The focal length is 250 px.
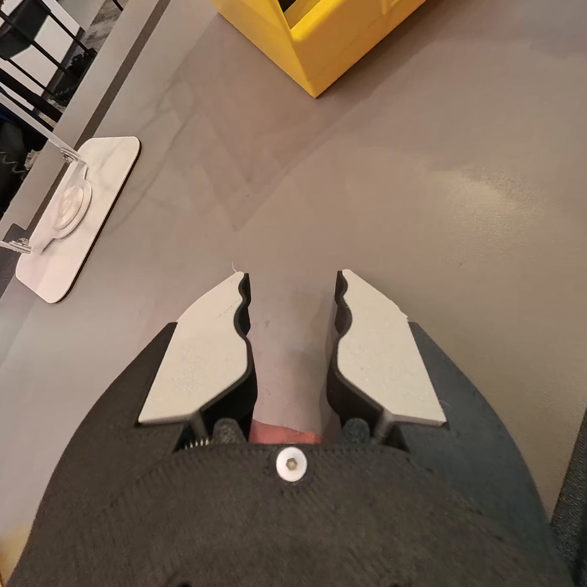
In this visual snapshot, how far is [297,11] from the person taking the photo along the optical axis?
0.231 metres

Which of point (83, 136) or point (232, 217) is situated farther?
point (83, 136)

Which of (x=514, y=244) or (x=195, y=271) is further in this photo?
(x=195, y=271)

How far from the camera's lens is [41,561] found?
1.61 inches

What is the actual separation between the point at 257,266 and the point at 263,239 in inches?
0.88

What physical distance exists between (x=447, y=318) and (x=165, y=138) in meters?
0.339

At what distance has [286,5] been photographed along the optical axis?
231 millimetres

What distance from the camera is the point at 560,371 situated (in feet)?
0.337

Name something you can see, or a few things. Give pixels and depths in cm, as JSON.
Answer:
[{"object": "bare grey table", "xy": [413, 206], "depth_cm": 14.7}]

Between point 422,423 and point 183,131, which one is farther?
point 183,131

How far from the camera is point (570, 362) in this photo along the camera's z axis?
0.335 feet

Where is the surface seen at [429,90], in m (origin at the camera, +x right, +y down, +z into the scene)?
(0.090, -0.135, 0.164)

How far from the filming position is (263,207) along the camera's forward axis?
0.195 metres

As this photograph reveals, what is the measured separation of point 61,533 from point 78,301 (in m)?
0.296

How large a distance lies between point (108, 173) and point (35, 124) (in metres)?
0.083

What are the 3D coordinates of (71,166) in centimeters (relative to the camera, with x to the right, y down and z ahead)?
(-33.1, -18.9, 36.7)

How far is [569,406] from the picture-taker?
0.099 meters

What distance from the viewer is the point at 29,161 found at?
1.500 meters
